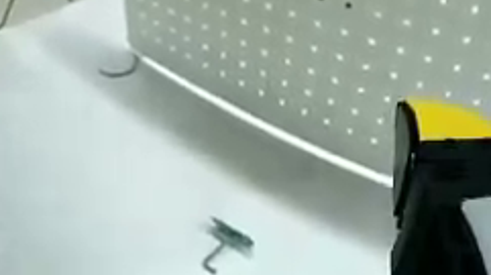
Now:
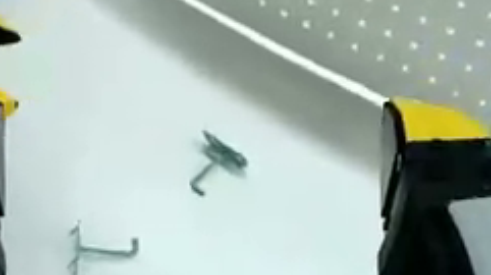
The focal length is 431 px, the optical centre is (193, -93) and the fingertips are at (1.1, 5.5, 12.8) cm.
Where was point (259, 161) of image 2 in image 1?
[266, 241]
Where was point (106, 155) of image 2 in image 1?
[121, 239]
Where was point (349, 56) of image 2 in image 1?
[349, 120]
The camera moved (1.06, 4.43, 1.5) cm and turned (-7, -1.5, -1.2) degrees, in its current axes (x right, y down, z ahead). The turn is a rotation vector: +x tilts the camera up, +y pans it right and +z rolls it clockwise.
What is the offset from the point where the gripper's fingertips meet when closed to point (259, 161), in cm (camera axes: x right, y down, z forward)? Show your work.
In image 1: (266, 241)
Lens distortion: too large to triangulate
Depth by eye ≈ 28.9 cm
Right of the camera ≈ 5.1 cm
Down from the camera ≈ 19.7 cm
From the fingertips = (right, down, depth) − fingertips = (5.1, 19.7, 28.9) − (1.1, 5.5, 12.8) = (4.0, 14.2, 16.1) cm
Between the fingers? no
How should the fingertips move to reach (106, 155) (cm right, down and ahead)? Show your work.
In image 1: (121, 239)
Lens distortion: too large to triangulate
Depth by eye ≈ 29.3 cm
Right of the camera ≈ -6.8 cm
Down from the camera ≈ 19.5 cm
From the fingertips = (right, down, depth) − fingertips = (-6.8, 19.5, 29.3) − (1.1, 5.5, 12.8) = (-7.9, 14.0, 16.5) cm
Between the fingers? no
